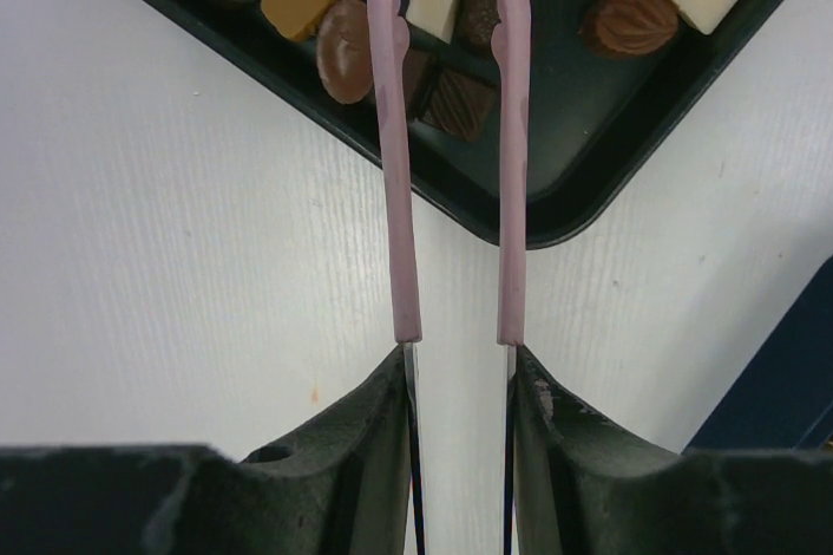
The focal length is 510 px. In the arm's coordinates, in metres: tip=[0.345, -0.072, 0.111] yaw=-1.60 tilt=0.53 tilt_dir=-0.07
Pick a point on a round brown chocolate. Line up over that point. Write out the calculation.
Round brown chocolate: pixel (628, 26)
Where the gripper would land: (457, 251)
Gap right in the image ≈ 0.066 m
Gap up in the image ≈ 0.094 m
Image right, in the arm's axes = (cos(yaw), sin(yaw)) = (cos(-1.60), sin(-1.60)) = (-0.029, -1.000)
Image up, in the arm's axes = (-sin(yaw), cos(yaw)) = (1.000, -0.029)
Move = gap right × image right + gap up × image up = 0.066 × (-0.029, -1.000) + 0.094 × (1.000, -0.029) = (0.092, -0.069) m
Target = tip + move = (0.345, -0.072) + (0.092, -0.069) = (0.437, -0.141) m
Distance to move = √(0.092² + (-0.069)²) = 0.115 m
Lined up already (within 0.02 m)? 0.115 ≥ 0.02, so no
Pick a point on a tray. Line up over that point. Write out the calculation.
Tray: pixel (608, 105)
Where the gripper would land: (457, 251)
Gap right in the image ≈ 0.065 m
Gap up in the image ≈ 0.065 m
Image right, in the arm's axes = (cos(yaw), sin(yaw)) = (cos(-1.60), sin(-1.60)) = (-0.029, -1.000)
Image up, in the arm's axes = (-sin(yaw), cos(yaw)) = (1.000, -0.029)
Move = gap right × image right + gap up × image up = 0.065 × (-0.029, -1.000) + 0.065 × (1.000, -0.029) = (0.063, -0.067) m
Target = tip + move = (0.345, -0.072) + (0.063, -0.067) = (0.408, -0.139) m
Distance to move = √(0.063² + (-0.067)²) = 0.092 m
Lined up already (within 0.02 m)? 0.092 ≥ 0.02, so no
